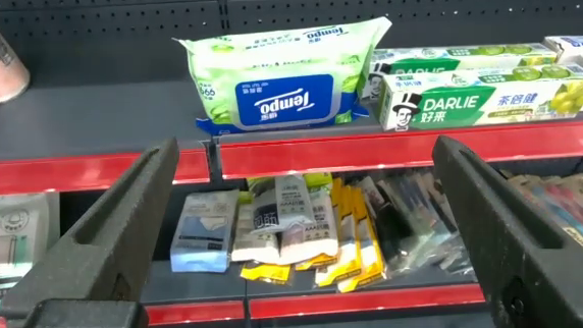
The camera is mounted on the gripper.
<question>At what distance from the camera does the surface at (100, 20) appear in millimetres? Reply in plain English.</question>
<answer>Roughly 529 mm.</answer>
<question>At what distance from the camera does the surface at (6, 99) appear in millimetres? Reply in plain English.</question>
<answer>Roughly 423 mm.</answer>
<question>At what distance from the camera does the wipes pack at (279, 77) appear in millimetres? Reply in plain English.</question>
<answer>Roughly 324 mm.</answer>
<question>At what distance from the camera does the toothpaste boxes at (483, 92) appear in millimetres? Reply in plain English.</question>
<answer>Roughly 355 mm.</answer>
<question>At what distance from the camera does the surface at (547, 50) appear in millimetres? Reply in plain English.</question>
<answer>Roughly 403 mm.</answer>
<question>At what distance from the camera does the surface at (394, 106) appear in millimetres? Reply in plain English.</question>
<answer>Roughly 369 mm.</answer>
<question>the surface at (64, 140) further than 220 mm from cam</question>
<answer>yes</answer>
